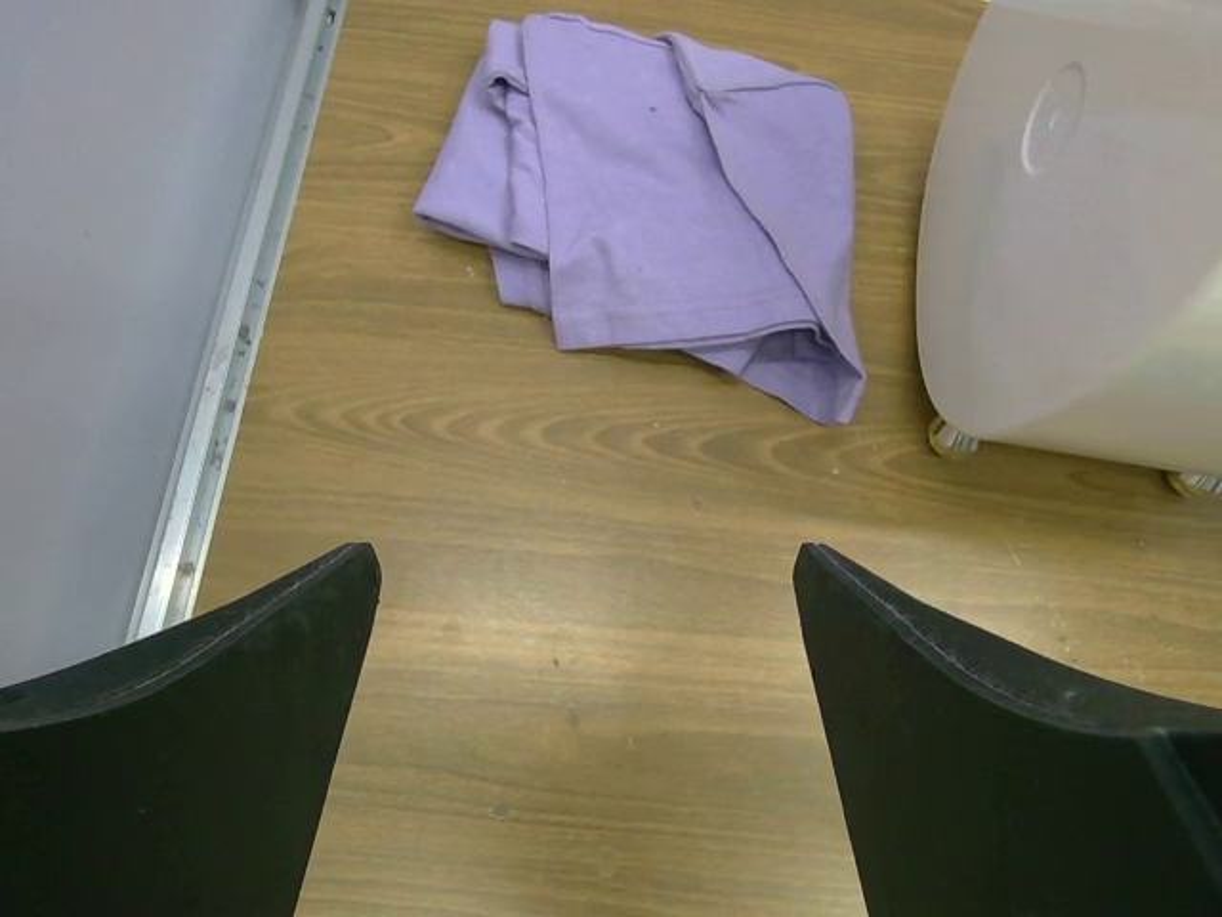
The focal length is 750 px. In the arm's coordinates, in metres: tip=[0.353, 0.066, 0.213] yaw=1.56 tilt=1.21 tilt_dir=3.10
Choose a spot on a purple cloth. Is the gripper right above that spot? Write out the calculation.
Purple cloth: pixel (655, 186)
Spot straight below the gripper: (568, 653)
Offset right in the image ≈ 0.038 m
Offset up in the image ≈ 0.219 m
Image right, in the arm's axes = (cos(yaw), sin(yaw)) = (cos(1.56), sin(1.56)) = (0.011, 1.000)
Image up, in the arm's axes = (-sin(yaw), cos(yaw)) = (-1.000, 0.011)
Move = offset right · image right + offset up · image up = 0.038 · (0.011, 1.000) + 0.219 · (-1.000, 0.011) = (-0.219, 0.040) m
Target = tip + move = (0.353, 0.066) + (-0.219, 0.040) = (0.134, 0.106) m
Distance to move = √((-0.219)² + 0.040²) = 0.223 m
Lined up (within 0.02 m)? 0.223 ≥ 0.02, so no
